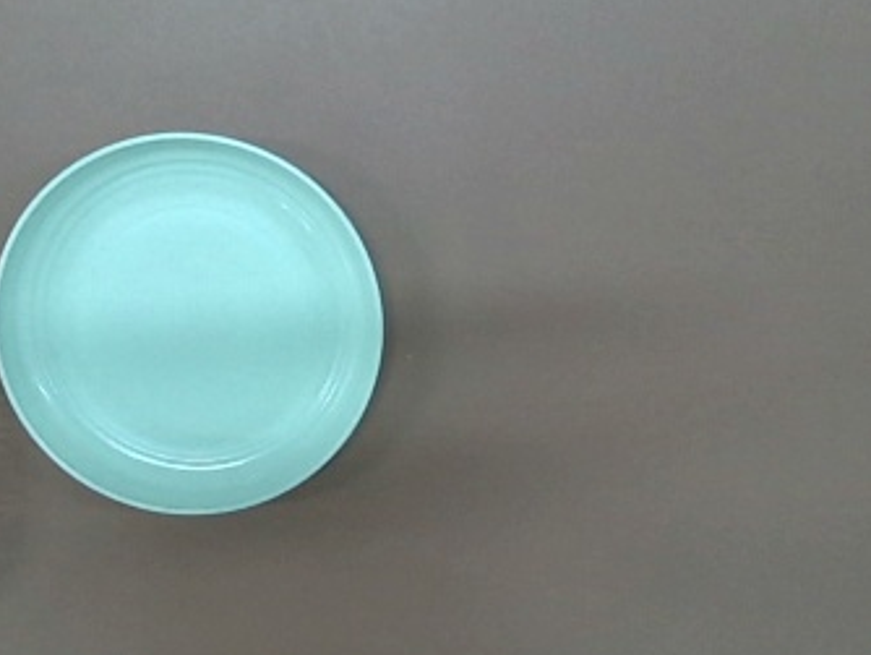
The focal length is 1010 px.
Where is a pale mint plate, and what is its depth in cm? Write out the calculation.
Pixel: (183, 306)
Edges: (187, 134), (187, 512)
Size in the image = 512 − 134 = 378 px
True size ≈ 19.7 cm
Depth = focal length × true size / size in the image = 1010 × 19.7 / 378 = 52.6 cm
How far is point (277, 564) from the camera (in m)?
0.564
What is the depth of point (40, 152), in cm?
51.7
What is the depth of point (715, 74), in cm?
50.5
